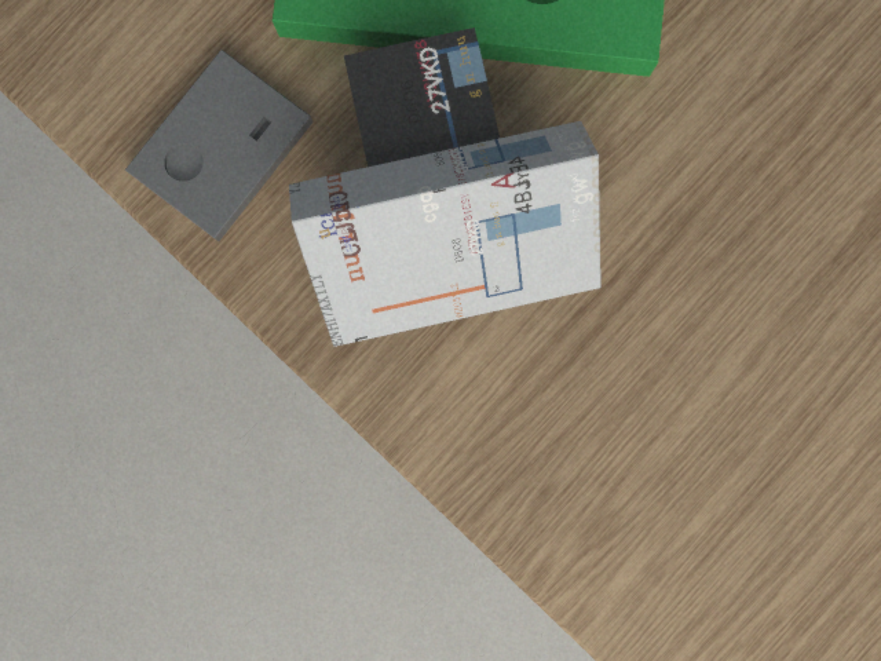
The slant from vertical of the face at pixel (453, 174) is 50°.
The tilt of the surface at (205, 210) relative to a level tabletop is 0°.
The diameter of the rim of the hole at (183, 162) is 2 centimetres.
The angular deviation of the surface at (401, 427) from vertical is 90°.
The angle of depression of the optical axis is 85°.
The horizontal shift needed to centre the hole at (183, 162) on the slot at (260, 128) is 4 centimetres.
